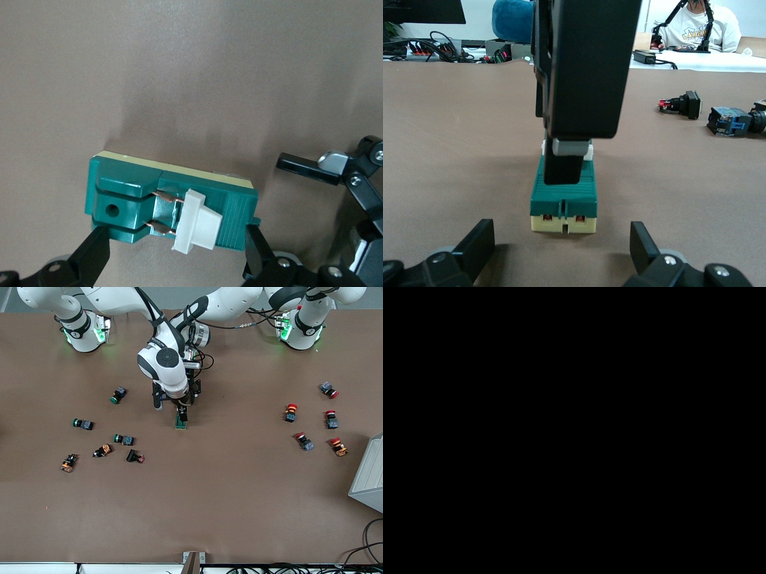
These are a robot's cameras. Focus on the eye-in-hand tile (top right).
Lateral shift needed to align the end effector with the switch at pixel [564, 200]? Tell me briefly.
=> Estimate: 3 millimeters to the right.
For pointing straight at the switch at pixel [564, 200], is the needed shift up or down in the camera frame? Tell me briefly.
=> Up, in the image.
